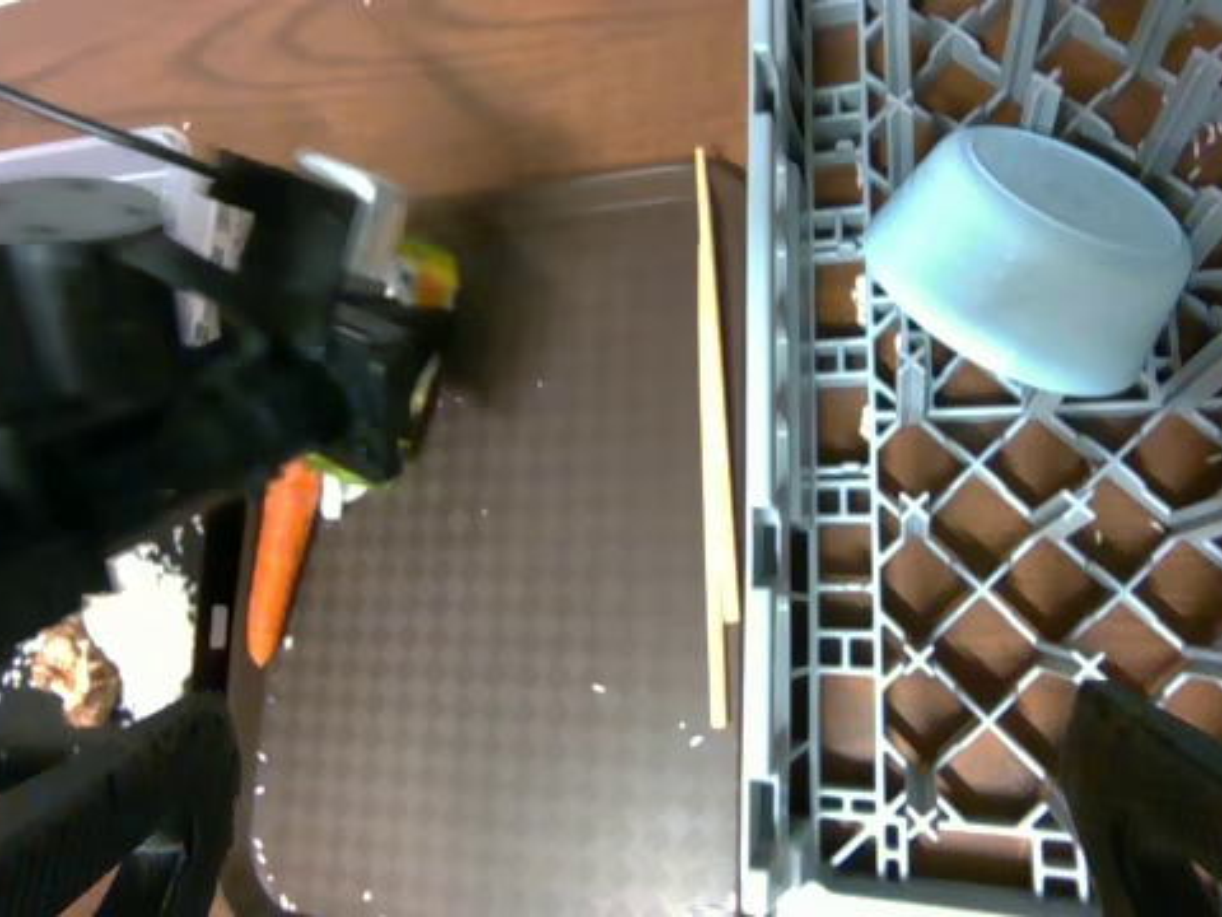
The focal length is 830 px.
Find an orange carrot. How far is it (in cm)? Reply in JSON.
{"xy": [276, 561], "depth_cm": 45.7}
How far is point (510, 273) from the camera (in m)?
0.467
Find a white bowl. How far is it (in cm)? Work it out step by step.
Position in the image: (1027, 250)
Opposite edges: (899, 188), (1161, 325)
Span in the image = sqrt((1161 - 899)**2 + (325 - 188)**2) = 296 px
Physical span ~ 10.2 cm
Depth = focal length * physical span / span in the image = 830 * 10.2 / 296 = 28.6 cm
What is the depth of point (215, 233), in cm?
44.7
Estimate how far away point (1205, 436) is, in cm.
33.9
